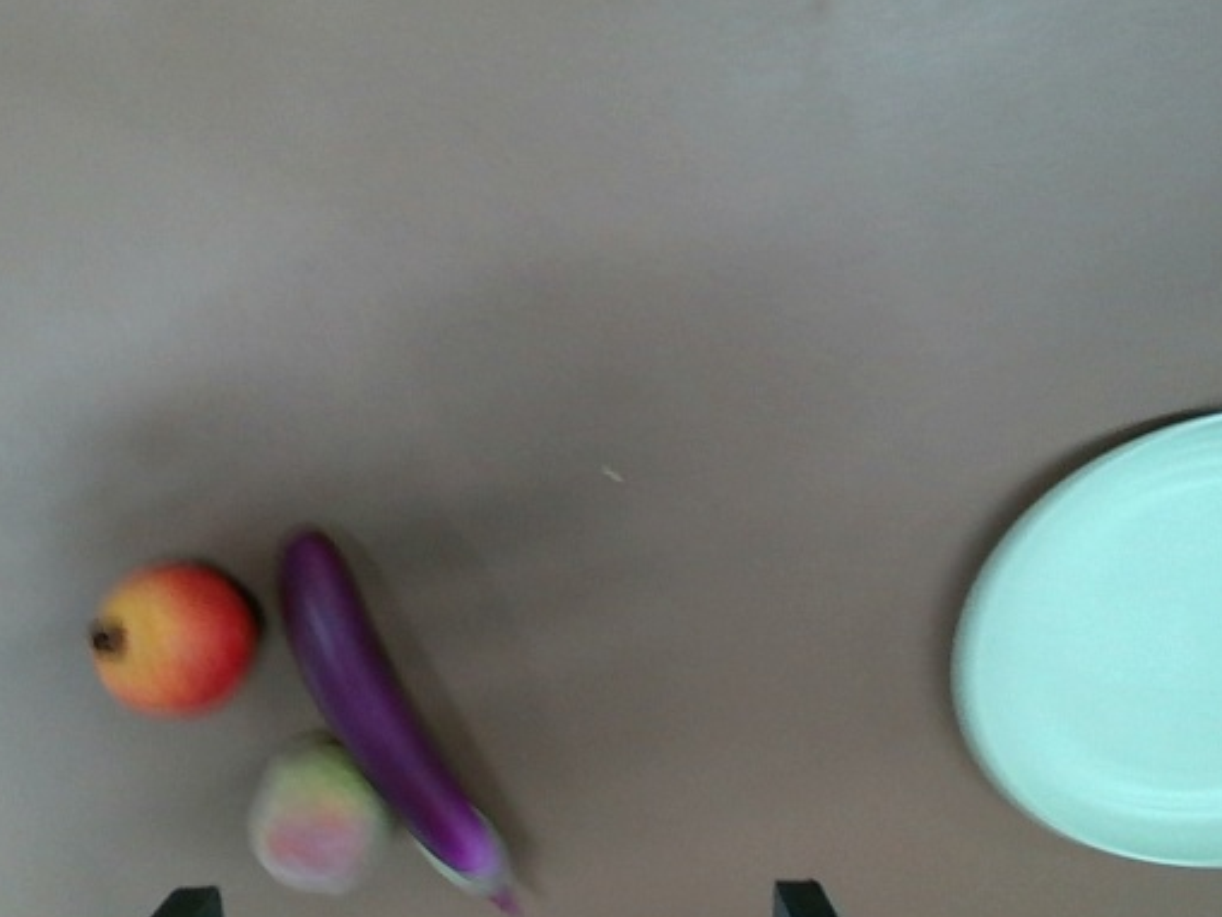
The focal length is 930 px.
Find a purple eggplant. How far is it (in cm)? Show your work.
Pixel: (345, 665)
Edge pixels: (349, 751), (416, 713)
Apparent span = √((416 − 349)² + (751 − 713)²) = 77 px
Real span ≈ 4.0 cm
Depth = focal length × real span ÷ apparent span = 930 × 4.0 ÷ 77 = 48.3 cm
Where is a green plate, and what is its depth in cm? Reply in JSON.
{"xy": [1141, 660], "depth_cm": 43.1}
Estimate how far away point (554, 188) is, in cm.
40.8
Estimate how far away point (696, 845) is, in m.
0.527
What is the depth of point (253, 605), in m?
0.516
